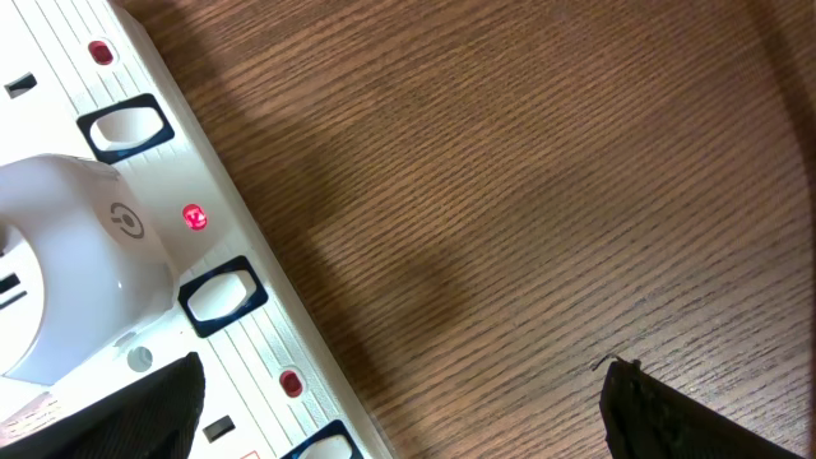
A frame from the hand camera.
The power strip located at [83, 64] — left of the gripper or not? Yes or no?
yes
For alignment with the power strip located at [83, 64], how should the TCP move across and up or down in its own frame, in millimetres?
90 to the left and 65 up
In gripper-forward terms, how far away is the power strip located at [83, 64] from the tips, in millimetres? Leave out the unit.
51
